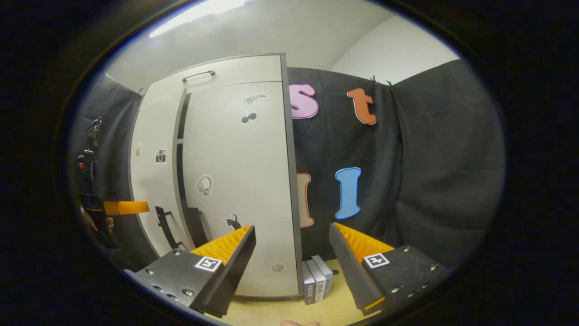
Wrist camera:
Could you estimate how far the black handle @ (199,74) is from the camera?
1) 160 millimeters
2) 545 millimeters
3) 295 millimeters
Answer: 3
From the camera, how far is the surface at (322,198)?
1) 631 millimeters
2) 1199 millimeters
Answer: 1
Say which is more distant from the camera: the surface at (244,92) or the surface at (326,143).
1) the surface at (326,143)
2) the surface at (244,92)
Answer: 1
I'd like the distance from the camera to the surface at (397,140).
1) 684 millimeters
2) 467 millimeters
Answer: 1
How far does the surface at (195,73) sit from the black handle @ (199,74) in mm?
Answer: 22 millimeters.
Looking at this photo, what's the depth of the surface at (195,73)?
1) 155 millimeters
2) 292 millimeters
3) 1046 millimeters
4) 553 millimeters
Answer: 2
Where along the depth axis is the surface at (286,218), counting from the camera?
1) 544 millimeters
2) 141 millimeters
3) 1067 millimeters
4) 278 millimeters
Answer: 4
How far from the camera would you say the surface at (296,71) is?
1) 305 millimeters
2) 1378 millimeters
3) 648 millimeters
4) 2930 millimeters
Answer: 3
